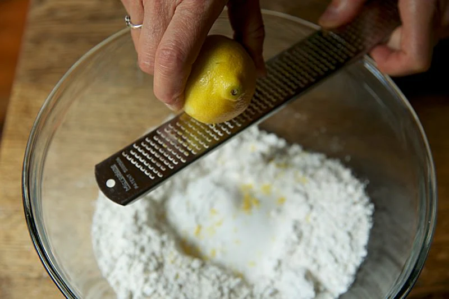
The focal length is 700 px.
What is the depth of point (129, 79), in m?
0.561
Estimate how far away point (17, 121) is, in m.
0.548
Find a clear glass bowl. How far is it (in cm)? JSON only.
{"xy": [309, 123], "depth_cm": 56.0}
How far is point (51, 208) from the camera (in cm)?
49.1
